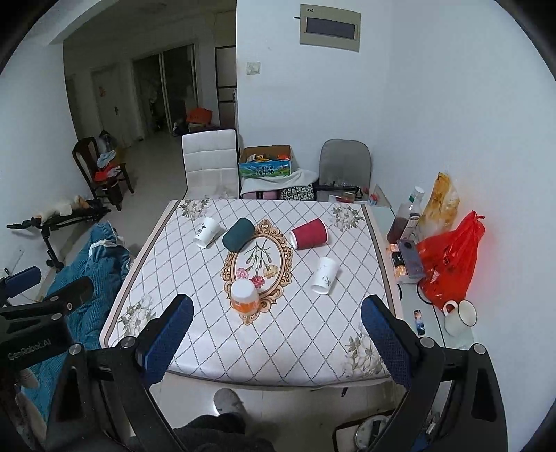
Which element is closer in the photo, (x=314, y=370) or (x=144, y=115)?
(x=314, y=370)

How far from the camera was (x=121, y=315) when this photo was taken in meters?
0.508

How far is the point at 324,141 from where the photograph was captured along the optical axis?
1.420 metres

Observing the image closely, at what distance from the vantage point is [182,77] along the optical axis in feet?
10.555

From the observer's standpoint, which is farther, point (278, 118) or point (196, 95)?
point (196, 95)

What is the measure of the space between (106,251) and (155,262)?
1.833 feet

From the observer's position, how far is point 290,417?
32.94 inches

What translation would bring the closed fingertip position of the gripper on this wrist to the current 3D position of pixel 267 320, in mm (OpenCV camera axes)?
(-22, 189, 411)

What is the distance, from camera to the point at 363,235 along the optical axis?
0.774 m

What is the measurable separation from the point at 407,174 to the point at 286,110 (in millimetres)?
892

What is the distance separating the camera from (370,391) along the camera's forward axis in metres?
0.906

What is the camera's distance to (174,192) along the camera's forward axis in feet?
7.553

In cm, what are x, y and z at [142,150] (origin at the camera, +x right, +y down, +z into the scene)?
(-263.4, -170.5, 340.3)

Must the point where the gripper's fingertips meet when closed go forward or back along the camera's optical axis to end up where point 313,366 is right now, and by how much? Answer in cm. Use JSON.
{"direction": "forward", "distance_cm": 31.8}

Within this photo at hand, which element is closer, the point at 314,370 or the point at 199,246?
the point at 314,370

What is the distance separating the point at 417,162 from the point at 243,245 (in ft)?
3.005

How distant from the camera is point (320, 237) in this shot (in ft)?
2.272

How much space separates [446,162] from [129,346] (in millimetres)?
996

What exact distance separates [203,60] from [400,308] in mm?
4566

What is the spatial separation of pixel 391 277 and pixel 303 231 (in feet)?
1.119

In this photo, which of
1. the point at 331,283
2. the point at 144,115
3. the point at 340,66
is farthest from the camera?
the point at 144,115

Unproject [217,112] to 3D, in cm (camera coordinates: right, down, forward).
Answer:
(-117.0, -246.2, 364.5)

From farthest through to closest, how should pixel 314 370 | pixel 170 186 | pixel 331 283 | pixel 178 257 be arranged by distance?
pixel 170 186 → pixel 178 257 → pixel 331 283 → pixel 314 370

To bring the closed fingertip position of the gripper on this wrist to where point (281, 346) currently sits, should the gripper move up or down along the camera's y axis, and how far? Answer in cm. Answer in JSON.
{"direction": "down", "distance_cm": 24.1}

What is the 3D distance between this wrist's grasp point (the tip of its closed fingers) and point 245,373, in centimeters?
43.0

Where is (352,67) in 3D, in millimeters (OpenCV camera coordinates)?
(498, -1093, 1001)

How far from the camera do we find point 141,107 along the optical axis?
3583 millimetres
